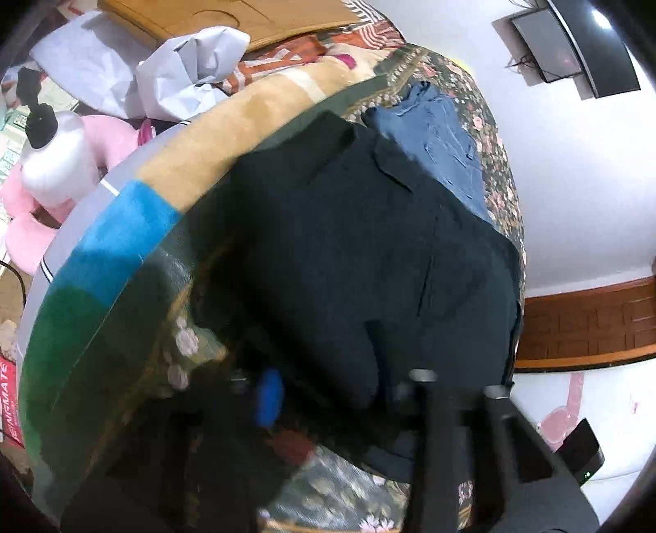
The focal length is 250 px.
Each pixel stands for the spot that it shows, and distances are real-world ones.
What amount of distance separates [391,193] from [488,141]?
0.631m

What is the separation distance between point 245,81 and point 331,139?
0.228 metres

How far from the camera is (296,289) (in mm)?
88

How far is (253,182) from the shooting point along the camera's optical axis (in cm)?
10.2

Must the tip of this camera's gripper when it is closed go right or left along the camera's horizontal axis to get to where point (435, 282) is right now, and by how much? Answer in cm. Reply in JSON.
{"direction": "right", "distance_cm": 6.3}

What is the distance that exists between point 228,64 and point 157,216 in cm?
23.3

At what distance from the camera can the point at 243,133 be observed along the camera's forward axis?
0.130 meters

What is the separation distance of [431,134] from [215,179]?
371mm

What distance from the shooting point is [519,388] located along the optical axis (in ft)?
3.602

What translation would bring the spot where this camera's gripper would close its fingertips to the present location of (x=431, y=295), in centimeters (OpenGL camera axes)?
(6.0, 1.7, -0.6)

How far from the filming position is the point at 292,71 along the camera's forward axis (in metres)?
0.160

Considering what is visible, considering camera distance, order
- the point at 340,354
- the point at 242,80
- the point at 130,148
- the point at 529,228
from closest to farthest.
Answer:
the point at 340,354 → the point at 130,148 → the point at 242,80 → the point at 529,228

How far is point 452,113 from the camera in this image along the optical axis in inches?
16.12

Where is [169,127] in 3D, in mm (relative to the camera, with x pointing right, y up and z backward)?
(-165, 143, -194)

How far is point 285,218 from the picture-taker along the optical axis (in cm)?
9.7

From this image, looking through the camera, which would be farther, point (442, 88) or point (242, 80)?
point (442, 88)

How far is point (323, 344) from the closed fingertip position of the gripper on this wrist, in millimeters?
47

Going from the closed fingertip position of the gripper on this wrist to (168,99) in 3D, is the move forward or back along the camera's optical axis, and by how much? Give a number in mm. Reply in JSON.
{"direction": "forward", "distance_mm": 37}

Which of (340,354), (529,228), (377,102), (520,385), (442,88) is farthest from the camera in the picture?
(529,228)

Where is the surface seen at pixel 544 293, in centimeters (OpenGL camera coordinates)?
(213.4, -27.8, -181.3)

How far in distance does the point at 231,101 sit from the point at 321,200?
99 mm

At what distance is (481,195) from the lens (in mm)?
375

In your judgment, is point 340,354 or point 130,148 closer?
point 340,354

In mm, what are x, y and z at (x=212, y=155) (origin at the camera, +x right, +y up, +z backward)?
(-63, 60, -118)

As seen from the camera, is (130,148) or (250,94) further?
(130,148)

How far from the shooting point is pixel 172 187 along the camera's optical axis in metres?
0.102
